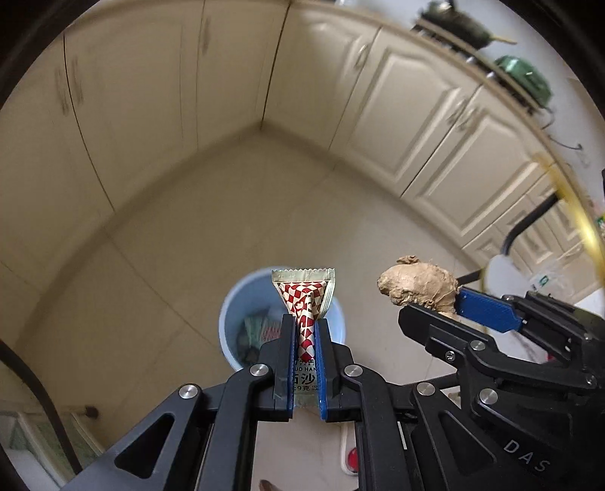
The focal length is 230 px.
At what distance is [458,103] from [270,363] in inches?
37.87

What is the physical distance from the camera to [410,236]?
3.307 ft

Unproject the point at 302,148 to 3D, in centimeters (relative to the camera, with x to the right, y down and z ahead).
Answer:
(-0.7, -58.1, 111.5)

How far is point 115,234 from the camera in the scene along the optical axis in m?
0.674

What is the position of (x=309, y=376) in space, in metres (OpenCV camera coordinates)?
(0.003, 0.053, 0.104)

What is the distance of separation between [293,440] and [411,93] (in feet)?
3.902

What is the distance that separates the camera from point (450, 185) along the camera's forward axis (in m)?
0.848

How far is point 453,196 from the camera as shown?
0.873m

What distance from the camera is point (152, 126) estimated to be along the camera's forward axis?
21.93 inches

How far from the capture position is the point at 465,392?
64mm

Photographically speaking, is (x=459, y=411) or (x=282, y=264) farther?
(x=282, y=264)

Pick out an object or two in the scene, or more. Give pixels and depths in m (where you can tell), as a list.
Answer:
- pale blue bin (229, 321)
- tiled floor (189, 234): 0.758 m
- ginger root (416, 285)
- red-and-white checkered sachet (304, 298): 0.135 m

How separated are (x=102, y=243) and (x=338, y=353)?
0.930 meters

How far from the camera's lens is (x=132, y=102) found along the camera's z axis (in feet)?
1.362

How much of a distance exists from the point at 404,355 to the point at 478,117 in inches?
35.68

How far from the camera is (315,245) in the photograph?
0.864 metres

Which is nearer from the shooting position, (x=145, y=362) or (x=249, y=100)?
(x=145, y=362)

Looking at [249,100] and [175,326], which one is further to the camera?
[249,100]
